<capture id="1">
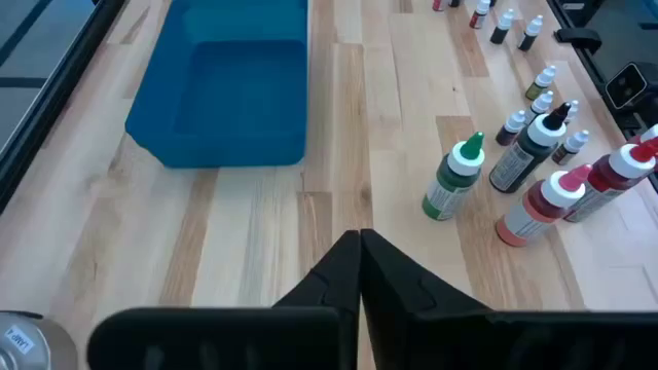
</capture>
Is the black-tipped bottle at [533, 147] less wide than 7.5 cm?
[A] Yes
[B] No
A
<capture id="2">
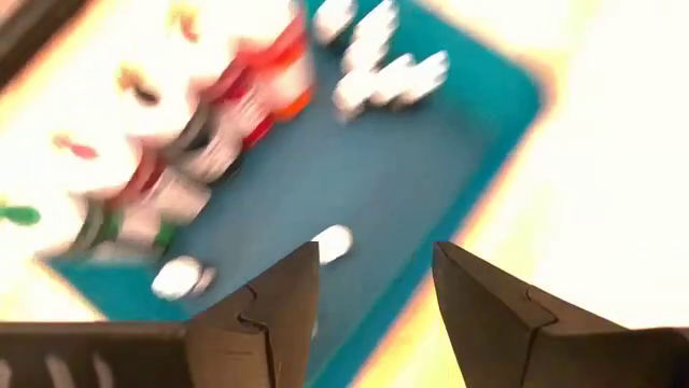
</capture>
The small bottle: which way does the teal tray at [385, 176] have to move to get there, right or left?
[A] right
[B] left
B
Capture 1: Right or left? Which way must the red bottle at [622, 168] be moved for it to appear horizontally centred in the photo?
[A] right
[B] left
B
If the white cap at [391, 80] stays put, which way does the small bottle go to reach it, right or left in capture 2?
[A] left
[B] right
B
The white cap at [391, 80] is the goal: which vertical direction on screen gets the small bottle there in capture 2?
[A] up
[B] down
A
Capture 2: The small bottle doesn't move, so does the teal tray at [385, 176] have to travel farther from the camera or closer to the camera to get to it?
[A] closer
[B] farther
A
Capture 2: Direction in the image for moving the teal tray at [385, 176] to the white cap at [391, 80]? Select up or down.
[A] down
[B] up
B
